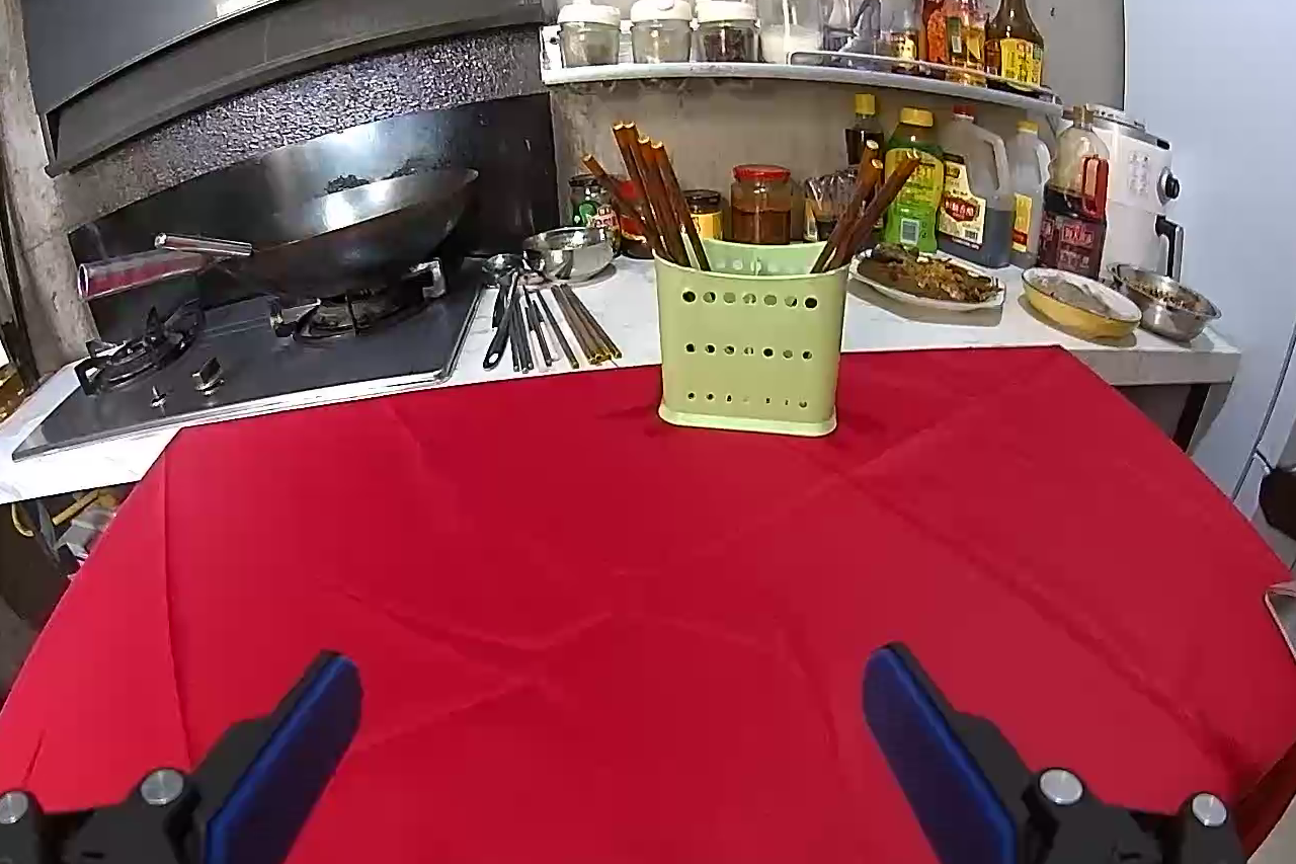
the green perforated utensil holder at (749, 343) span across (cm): 13.4
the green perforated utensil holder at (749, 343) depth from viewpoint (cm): 43.7
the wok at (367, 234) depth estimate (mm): 587
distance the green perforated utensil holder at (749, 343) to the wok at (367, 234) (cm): 42.0
